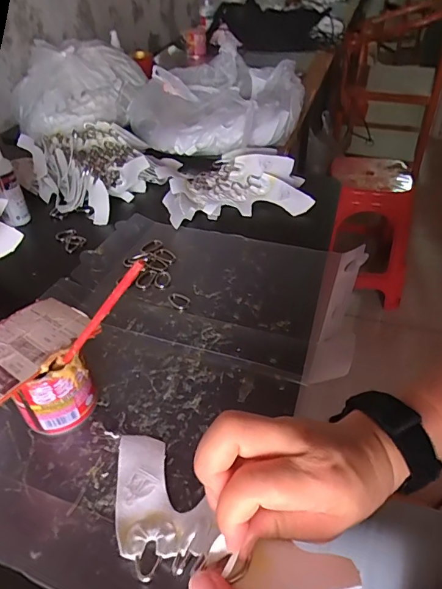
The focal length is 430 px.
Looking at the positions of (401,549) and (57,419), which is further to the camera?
(401,549)

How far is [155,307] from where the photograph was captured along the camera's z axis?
0.484m

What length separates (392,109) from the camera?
7.835ft

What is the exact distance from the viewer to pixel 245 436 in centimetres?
20.8

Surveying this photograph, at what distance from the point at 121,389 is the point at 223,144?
1.730 feet

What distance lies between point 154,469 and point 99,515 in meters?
0.049

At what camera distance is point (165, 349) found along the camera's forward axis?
1.425ft

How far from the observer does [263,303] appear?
48.0 centimetres

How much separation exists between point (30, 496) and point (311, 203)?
19.78 inches

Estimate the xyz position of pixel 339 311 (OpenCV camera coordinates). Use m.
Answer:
(0.124, 0.018, 0.447)

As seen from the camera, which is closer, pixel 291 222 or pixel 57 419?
pixel 57 419

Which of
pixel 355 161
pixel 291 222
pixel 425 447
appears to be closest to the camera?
pixel 425 447

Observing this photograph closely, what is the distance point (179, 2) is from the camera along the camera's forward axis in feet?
5.428

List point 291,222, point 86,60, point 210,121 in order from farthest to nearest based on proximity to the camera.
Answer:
point 86,60
point 210,121
point 291,222

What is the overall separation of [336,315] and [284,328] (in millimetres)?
55

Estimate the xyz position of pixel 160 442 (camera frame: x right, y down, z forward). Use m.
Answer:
(-0.050, 0.123, 0.354)

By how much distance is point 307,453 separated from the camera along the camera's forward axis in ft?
0.702

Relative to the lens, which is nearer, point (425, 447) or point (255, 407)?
point (425, 447)

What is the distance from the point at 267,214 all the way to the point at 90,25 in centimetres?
88.0

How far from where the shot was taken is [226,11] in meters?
1.474

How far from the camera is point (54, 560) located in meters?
0.283

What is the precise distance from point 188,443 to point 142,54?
3.637 feet

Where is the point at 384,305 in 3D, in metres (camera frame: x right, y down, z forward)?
(0.615, 0.040, 1.610)
